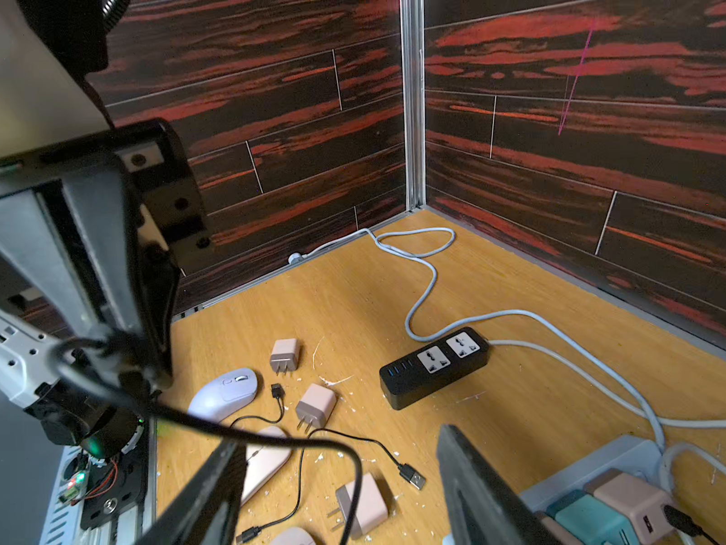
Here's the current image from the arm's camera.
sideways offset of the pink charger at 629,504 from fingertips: 23.4 cm to the right
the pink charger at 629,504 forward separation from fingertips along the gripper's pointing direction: 7.8 cm
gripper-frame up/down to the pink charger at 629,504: 17.7 cm down
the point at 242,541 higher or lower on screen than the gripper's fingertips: lower
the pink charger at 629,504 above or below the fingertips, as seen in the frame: below
